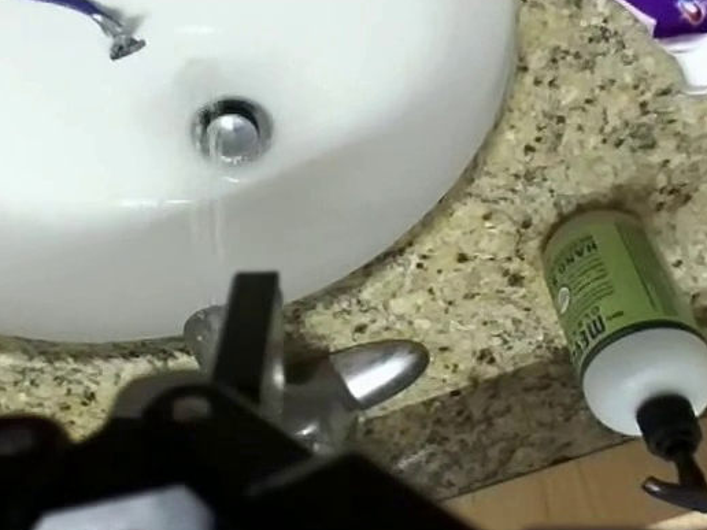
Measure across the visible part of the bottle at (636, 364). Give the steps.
Actual span ≈ 6.6 cm
Edges: (579, 384), (704, 342)
Apparent span = √((704 - 579)² + (384 - 342)²) = 132 px
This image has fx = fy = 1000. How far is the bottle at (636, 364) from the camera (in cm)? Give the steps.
Depth = focal length × actual span / apparent span = 1000 × 6.6 / 132 = 50.0 cm
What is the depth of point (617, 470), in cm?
58.0
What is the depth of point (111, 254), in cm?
64.7
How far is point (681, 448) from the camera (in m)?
0.48
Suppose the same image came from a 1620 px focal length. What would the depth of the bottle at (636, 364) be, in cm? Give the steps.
Depth = focal length × actual span / apparent span = 1620 × 6.6 / 132 = 81.0 cm
